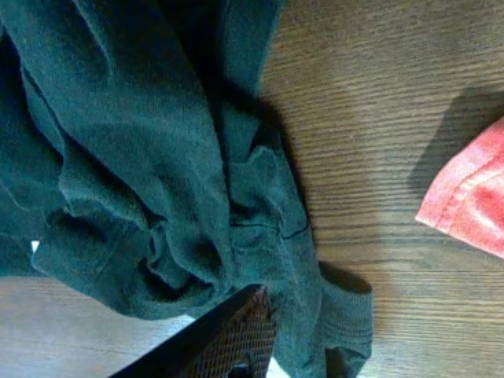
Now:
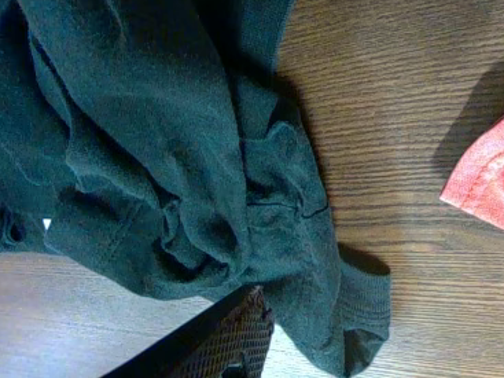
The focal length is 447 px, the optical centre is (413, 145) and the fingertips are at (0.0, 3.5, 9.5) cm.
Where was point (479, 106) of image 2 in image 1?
[451, 129]
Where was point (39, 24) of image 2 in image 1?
[30, 58]
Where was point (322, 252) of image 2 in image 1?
[302, 271]
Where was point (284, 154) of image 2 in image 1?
[266, 177]
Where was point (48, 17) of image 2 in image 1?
[40, 52]
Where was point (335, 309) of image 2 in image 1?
[317, 328]
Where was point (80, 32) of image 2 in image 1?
[69, 66]
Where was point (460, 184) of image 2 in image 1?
[434, 205]
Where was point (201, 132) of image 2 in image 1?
[186, 156]
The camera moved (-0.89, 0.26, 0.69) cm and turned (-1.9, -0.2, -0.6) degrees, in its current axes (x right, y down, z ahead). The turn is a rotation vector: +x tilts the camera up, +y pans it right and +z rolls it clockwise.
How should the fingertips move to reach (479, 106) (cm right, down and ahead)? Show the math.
Same point in image 1: (451, 129)
Lens distortion: small
With the camera's turn undone = (451, 129) rotated by (1.9, 0.2, 0.6) degrees = (453, 115)
Disparity in x = 453 − 479 = -26 px
Pixels from centre = 453 − 413 = 40 px
Depth = (focal length × move right − pixels from centre × move ahead) ÷ disparity = (447 × (-0.89) − 40 × 0.69) ÷ (-26) = (-397.83 − 27.6) ÷ (-26) = -425.43 ÷ (-26) = 16.4 cm
Right of the camera = (x − centre x) × depth ÷ focal length = (479 − 413) × 16.4 ÷ 447 = 2.4 cm
Down from the camera = (y − centre y) × depth ÷ focal length = (106 − 145) × 16.4 ÷ 447 = -1.4 cm
From the fingertips = (right, down, depth) − fingertips = (2.4, -1.4, 16.4) − (0.0, 3.5, 9.5) = (2.4, -4.9, 6.9) cm
Would the fingertips close on that exact spot? no
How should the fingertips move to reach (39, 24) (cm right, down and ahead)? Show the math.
Same point in image 1: (30, 58)
Lens distortion: small
With the camera's turn undone = (30, 58) rotated by (1.9, 0.2, 0.6) degrees = (31, 39)
Disparity in y = 39 − 24 = 15 px
Pixels from centre = 39 − 145 = -106 px
Depth = (focal length × move down − pixels from centre × move ahead) ÷ disparity = (447 × 0.26 − (-106) × 0.69) ÷ 15 = (116.22 − (-73.14)) ÷ 15 = 189.36 ÷ 15 = 12.6 cm
Right of the camera ≈ -10.7 cm
Down from the camera ≈ -3.5 cm
From the fingertips = (right, down, depth) − fingertips = (-10.7, -3.5, 12.6) − (0.0, 3.5, 9.5) = (-10.7, -7.0, 3.1) cm
Would the fingertips close on that exact spot? no
